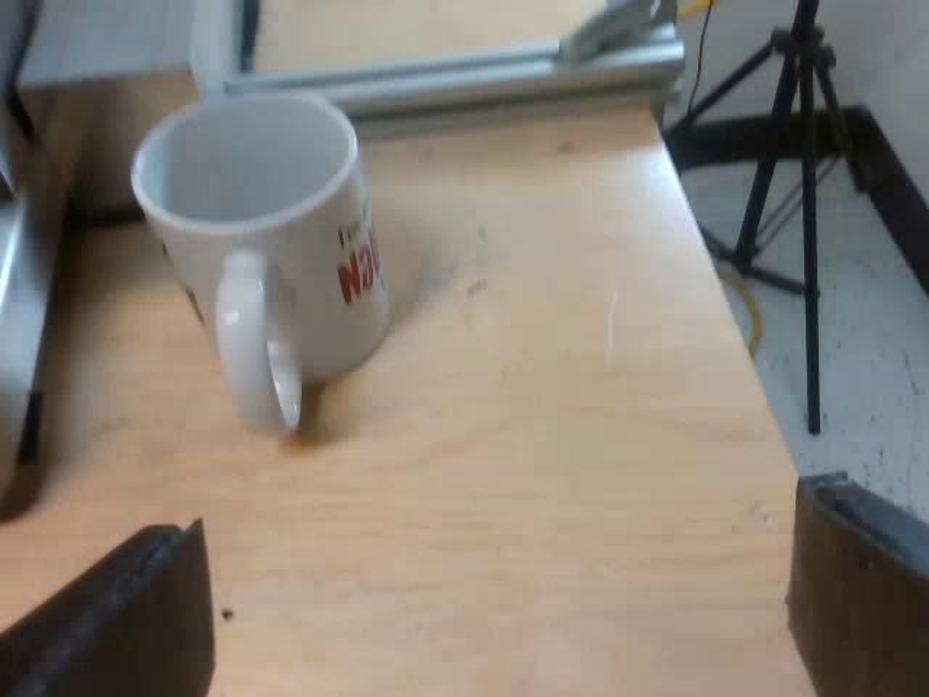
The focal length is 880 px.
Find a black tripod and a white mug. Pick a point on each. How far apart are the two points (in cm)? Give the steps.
Black tripod: at (810, 189), depth ≈ 110.4 cm
White mug: at (269, 247), depth ≈ 30.3 cm
Gap across the image ≈ 51.4 cm
Depth gap = 110.4 − 30.3 = 80.1 cm
Straight-line distance = √(gap across the image² + depth gap²) = √(51.4² + 80.1²) = 95.2 cm
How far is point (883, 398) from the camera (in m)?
1.24
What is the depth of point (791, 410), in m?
1.23
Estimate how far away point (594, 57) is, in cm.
45.8
